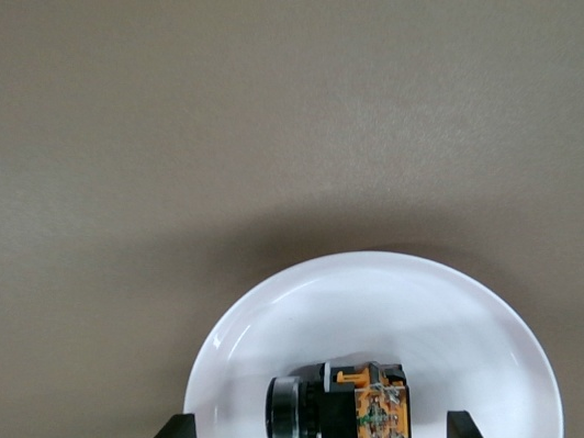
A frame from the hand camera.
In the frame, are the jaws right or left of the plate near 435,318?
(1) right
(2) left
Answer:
(2)
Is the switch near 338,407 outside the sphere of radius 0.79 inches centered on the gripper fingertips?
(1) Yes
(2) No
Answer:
(1)
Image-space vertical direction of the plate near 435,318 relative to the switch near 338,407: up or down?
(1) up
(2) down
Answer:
(1)
